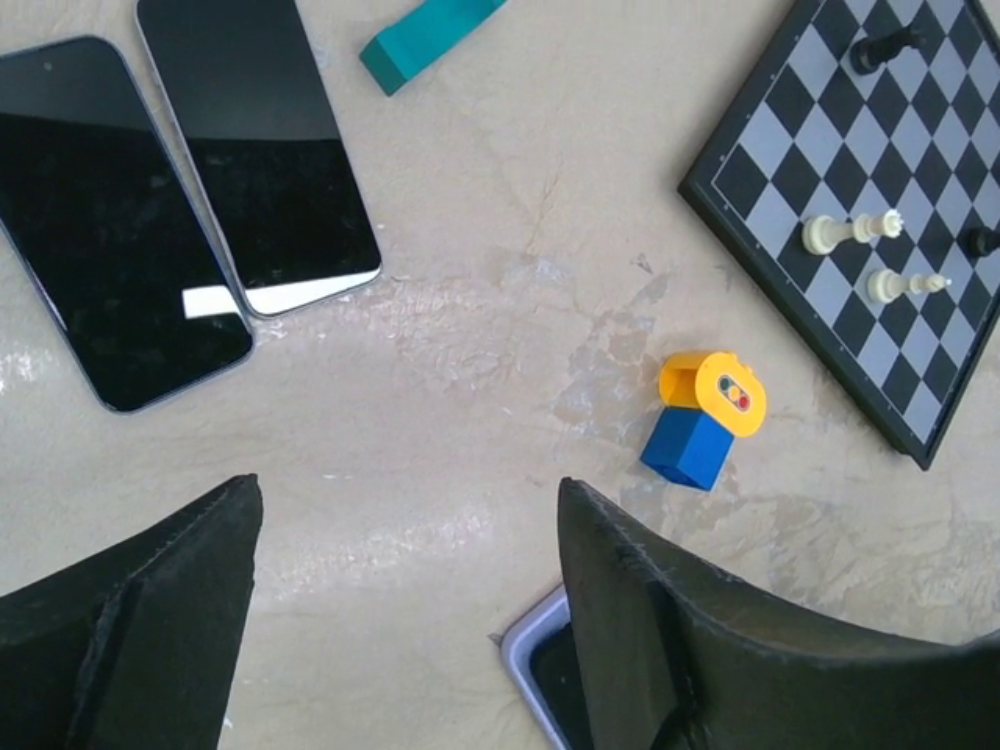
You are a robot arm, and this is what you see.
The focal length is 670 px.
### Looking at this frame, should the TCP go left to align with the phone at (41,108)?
Yes

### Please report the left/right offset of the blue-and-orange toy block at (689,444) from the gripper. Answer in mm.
Right 151 millimeters

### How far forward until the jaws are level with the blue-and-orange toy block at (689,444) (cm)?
15.0 centimeters

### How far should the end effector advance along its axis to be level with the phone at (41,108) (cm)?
17.7 centimeters

